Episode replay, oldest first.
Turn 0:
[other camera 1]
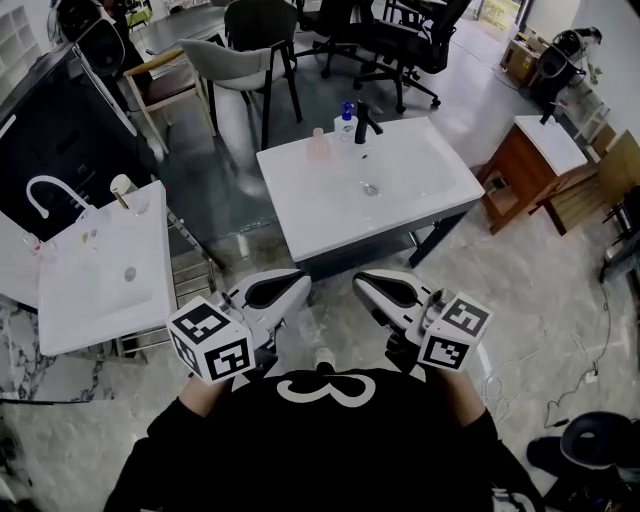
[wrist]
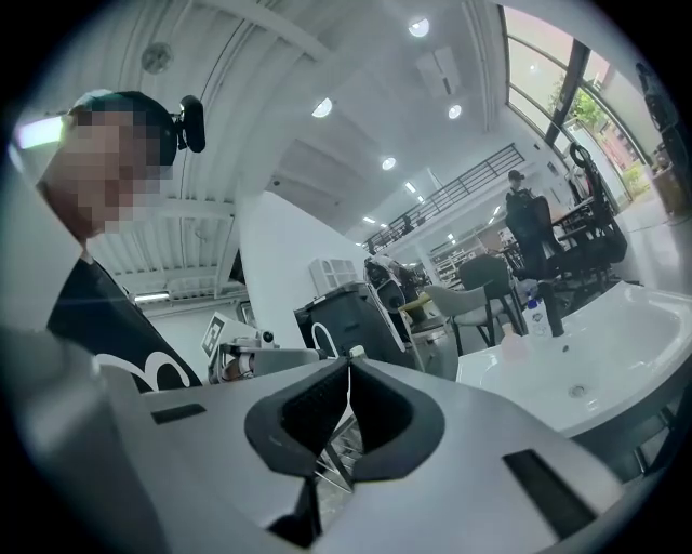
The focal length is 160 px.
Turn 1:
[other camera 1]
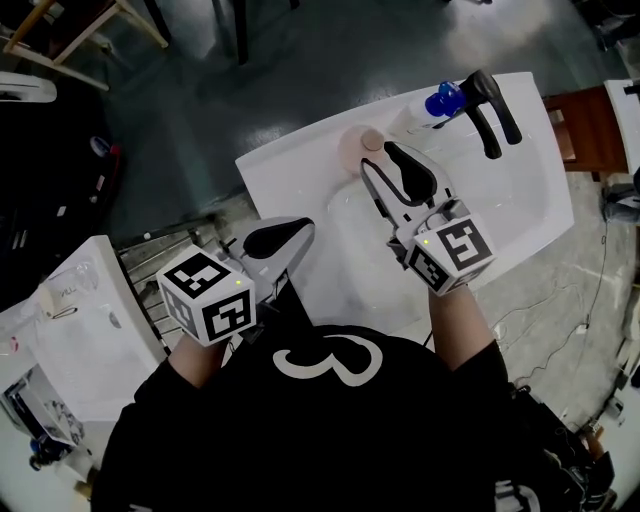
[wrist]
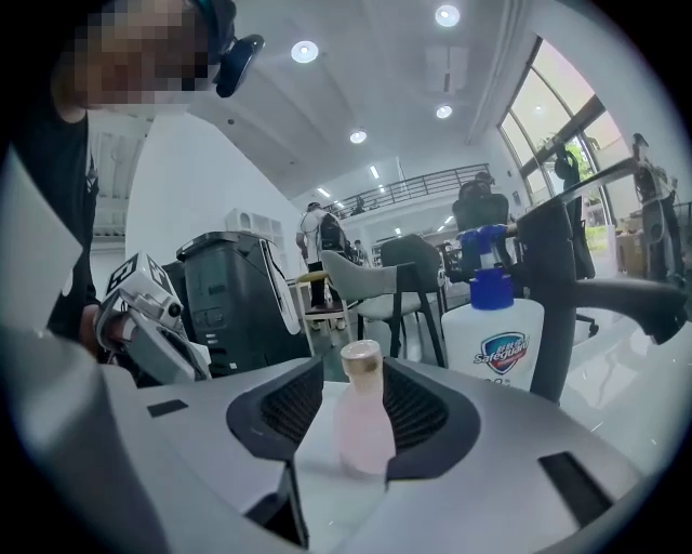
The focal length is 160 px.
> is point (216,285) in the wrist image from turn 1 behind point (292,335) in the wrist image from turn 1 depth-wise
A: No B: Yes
A
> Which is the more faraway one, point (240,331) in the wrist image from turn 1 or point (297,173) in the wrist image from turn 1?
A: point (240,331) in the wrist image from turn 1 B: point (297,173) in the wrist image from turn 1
B
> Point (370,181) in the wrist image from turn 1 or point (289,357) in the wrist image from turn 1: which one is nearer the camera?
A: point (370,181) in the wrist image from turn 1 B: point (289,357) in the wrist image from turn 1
B
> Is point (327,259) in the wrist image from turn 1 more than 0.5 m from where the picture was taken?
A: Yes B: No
A
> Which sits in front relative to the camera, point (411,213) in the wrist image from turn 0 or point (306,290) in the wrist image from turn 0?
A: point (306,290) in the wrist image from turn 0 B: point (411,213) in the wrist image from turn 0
A
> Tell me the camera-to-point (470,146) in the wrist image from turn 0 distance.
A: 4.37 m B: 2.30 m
A
